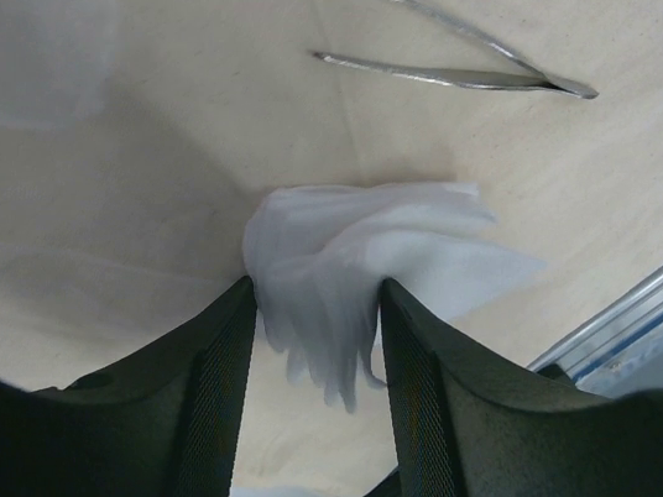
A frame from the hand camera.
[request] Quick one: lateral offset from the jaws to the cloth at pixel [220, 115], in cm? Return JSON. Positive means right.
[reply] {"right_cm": -2.2}
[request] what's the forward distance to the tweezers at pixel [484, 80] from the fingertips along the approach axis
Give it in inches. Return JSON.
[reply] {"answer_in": 1.4}
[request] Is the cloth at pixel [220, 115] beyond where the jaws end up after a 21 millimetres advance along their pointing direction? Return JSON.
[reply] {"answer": false}
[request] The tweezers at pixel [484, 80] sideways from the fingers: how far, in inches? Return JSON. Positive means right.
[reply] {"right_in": 1.8}
